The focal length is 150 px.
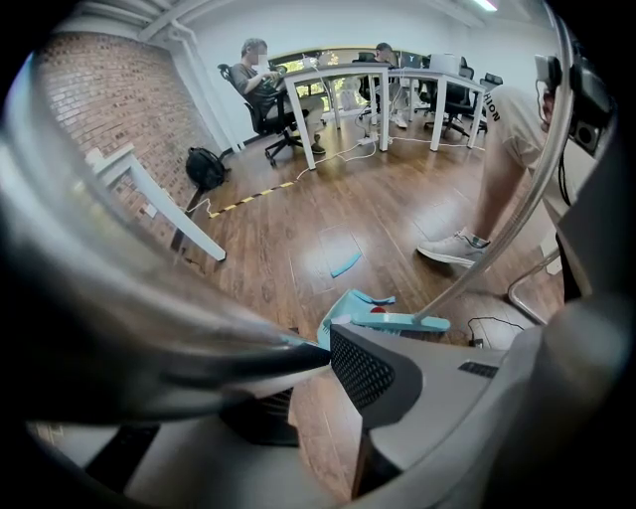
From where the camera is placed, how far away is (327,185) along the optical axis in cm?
104.8

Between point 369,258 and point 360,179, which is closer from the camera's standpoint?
point 369,258

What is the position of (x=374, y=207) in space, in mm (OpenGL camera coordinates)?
(352, 260, -844)

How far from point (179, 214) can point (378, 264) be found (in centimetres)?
95.6

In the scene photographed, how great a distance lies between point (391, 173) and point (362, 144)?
705 millimetres

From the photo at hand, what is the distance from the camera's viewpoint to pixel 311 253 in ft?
2.433

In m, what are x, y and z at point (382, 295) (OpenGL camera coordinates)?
(0.267, -0.181, -0.558)

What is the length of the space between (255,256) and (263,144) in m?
2.223

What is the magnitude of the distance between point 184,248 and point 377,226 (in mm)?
1450

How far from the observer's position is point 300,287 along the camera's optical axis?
64.9 cm

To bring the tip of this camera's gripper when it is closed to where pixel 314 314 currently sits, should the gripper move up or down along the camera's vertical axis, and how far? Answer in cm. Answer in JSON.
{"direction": "down", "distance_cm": 20.3}

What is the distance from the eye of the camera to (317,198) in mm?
978

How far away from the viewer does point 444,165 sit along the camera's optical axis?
1.019 meters

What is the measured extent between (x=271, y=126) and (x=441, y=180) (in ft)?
5.302

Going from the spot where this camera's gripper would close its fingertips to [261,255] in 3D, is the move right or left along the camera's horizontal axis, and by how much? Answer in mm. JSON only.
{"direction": "left", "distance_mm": 301}

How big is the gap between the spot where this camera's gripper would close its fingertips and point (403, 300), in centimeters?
55.9

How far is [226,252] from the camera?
87.4 cm

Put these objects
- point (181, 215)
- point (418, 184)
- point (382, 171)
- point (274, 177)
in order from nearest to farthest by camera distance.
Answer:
point (181, 215) → point (418, 184) → point (382, 171) → point (274, 177)

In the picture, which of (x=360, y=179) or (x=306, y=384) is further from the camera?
(x=360, y=179)

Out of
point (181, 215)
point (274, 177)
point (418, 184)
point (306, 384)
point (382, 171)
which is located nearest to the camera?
point (306, 384)

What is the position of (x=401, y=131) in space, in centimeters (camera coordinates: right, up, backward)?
(121.1, 166.7, -159.6)

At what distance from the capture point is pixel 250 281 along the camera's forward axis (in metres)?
0.715

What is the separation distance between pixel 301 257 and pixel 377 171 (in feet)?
3.065

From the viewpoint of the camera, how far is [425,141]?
1.346m

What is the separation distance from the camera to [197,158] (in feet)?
4.072

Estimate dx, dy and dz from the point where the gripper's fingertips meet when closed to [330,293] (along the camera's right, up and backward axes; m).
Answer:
(0.055, -0.127, -0.498)

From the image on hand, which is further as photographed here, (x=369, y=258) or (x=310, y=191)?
(x=310, y=191)
